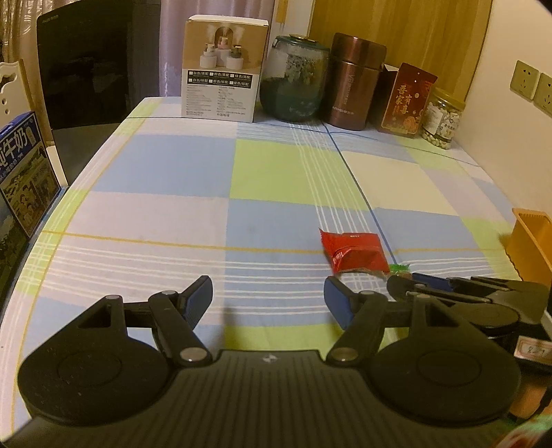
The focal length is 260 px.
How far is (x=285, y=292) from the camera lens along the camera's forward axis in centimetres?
20.8

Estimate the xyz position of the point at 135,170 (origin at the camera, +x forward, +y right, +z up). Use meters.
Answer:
(0.296, -0.171, 0.061)

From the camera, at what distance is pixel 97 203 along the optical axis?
24.5cm

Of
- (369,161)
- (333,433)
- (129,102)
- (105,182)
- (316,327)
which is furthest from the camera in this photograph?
(129,102)

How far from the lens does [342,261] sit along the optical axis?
21.7cm

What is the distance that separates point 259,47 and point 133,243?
0.338 m

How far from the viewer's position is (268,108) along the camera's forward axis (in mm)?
461

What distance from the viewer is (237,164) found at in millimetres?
336

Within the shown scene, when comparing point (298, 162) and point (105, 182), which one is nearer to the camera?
point (105, 182)

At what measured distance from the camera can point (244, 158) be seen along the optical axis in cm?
34.8

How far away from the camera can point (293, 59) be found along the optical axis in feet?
1.282

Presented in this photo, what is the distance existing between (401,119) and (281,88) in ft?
0.911

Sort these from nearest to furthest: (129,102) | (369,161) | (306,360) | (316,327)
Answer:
(306,360)
(316,327)
(369,161)
(129,102)

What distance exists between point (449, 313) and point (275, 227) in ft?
0.656

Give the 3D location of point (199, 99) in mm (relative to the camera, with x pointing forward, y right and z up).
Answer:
(400, -118, 204)

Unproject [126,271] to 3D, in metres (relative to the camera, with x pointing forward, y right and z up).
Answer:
(0.195, -0.122, -0.046)

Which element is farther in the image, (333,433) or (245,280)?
(245,280)

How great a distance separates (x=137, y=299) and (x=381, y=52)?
54.5 cm

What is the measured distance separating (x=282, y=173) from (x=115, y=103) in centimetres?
52.6

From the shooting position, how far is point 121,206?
24.8cm

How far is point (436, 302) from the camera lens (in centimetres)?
8.1

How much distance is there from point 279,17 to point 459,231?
0.825 meters

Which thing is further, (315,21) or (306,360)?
(315,21)
